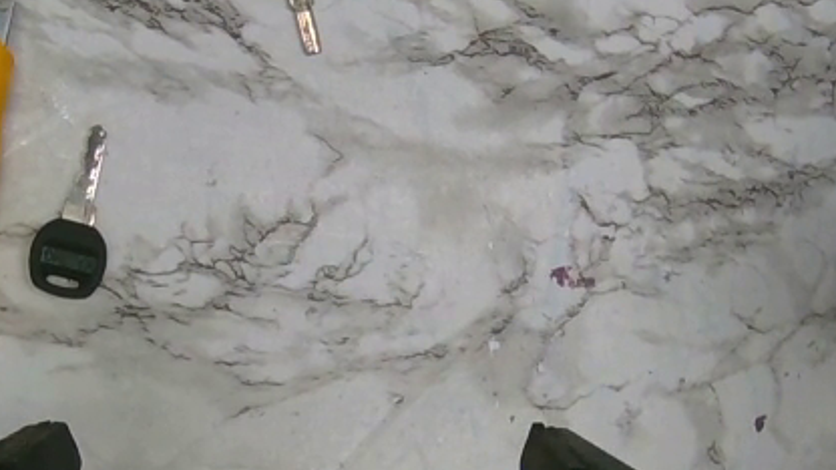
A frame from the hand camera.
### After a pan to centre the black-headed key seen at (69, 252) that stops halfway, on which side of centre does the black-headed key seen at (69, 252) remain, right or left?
Left.

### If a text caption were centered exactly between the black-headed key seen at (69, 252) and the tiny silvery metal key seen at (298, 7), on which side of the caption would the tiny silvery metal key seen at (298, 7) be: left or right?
Right.

